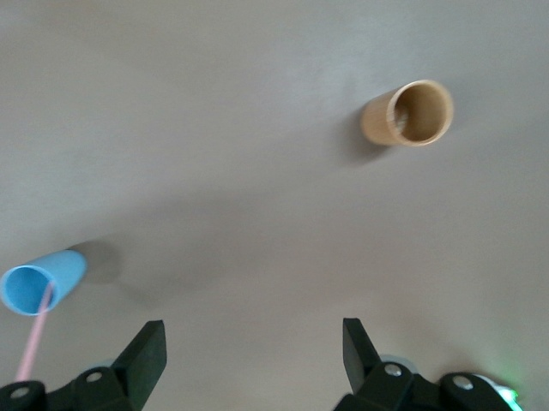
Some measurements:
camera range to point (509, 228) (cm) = 58
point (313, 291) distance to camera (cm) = 60
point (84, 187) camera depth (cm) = 55
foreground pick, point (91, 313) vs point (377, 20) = point (377, 20)
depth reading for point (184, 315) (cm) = 61
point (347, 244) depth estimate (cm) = 58
